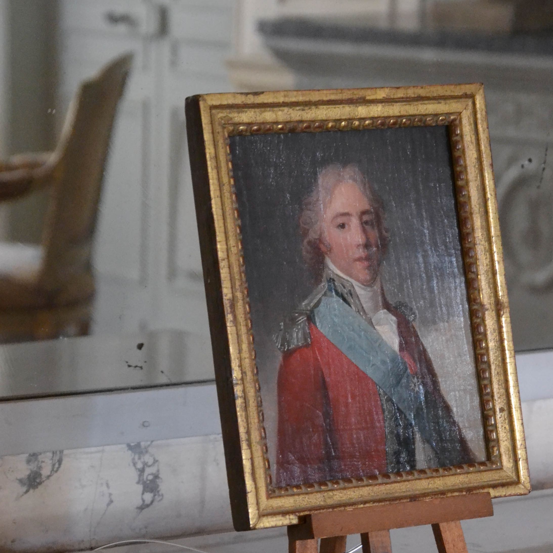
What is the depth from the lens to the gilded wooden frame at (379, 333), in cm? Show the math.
Edge pixels: (331, 89), (382, 501)
Real span parallel to the image plane: about 28.0 cm
Apparent span = sqrt((382 - 331)^2 + (501 - 89)^2) = 415 px
Focal length: about 2700 px
Depth = focal length * real span / apparent span = 2700 * 28.0 / 415 = 182.2 cm
